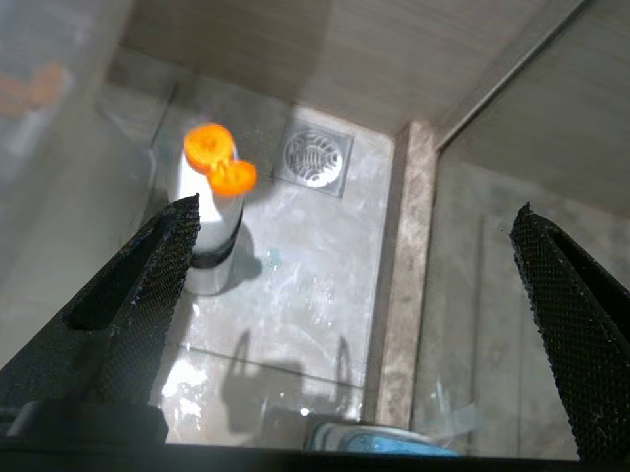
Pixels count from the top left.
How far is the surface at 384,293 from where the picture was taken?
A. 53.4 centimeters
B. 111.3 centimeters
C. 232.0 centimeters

A

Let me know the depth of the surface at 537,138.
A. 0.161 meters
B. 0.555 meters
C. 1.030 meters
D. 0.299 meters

B

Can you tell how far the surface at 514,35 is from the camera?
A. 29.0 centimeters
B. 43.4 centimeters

B

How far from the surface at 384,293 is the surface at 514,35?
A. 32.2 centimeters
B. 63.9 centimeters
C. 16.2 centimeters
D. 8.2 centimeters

A

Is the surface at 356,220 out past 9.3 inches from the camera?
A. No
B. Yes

B

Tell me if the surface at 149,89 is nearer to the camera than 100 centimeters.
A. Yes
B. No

A

